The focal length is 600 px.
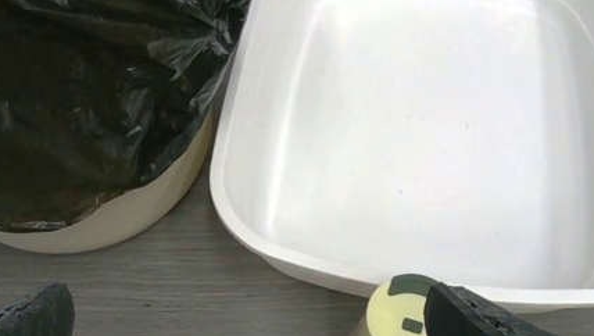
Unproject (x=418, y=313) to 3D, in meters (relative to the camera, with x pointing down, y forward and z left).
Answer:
(0.070, 0.288, -0.058)

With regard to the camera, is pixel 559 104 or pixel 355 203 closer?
pixel 355 203

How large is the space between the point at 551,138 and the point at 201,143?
0.270 metres

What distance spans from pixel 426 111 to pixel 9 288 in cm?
34.3

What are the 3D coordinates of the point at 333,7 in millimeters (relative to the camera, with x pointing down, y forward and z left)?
(-143, 559, -32)

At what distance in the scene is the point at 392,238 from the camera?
0.429 metres

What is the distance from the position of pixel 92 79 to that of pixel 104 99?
0.016 m

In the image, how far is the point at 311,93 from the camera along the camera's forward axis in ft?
1.652

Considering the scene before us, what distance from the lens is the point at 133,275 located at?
0.412 metres

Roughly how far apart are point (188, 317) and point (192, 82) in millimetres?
167

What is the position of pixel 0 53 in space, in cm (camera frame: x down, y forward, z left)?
(-4.5, 23.8, 11.8)

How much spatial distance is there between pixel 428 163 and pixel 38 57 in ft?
0.990

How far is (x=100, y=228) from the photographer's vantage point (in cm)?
38.9

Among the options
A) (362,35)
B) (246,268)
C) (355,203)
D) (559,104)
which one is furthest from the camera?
(362,35)

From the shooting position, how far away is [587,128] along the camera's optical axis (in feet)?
1.519

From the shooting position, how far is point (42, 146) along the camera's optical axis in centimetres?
27.7

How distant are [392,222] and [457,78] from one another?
0.151 m

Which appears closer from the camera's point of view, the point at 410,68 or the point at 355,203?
the point at 355,203

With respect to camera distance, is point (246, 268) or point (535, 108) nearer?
point (246, 268)

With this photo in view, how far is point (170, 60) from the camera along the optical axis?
28.3cm

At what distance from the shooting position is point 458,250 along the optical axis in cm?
42.3

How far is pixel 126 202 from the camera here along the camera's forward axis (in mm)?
375

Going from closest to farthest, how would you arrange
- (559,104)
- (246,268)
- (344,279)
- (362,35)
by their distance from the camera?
1. (344,279)
2. (246,268)
3. (559,104)
4. (362,35)
